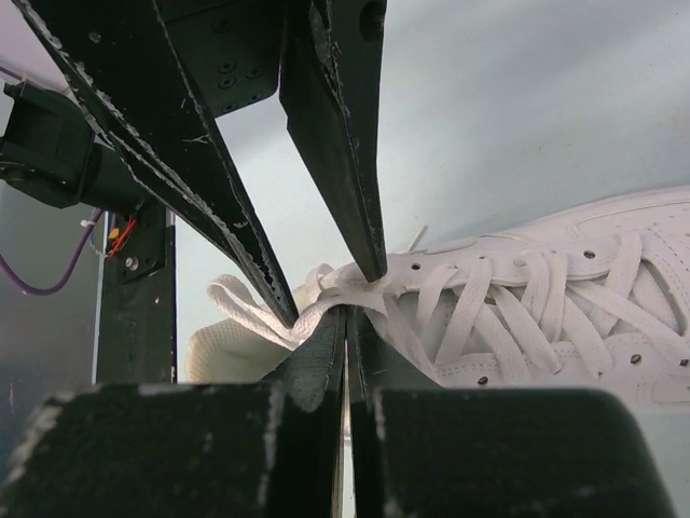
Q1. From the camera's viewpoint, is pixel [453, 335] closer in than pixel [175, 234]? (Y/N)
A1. Y.

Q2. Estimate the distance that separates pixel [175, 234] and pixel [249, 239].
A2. 34.5 cm.

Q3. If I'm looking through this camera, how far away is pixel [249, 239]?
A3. 11.5 cm.

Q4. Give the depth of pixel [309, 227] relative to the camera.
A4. 32.8 cm.

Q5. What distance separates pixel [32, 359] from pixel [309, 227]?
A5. 43.2 cm.

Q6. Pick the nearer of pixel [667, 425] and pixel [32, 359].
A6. Pixel [667, 425].

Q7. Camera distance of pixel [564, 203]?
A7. 23.2 cm.

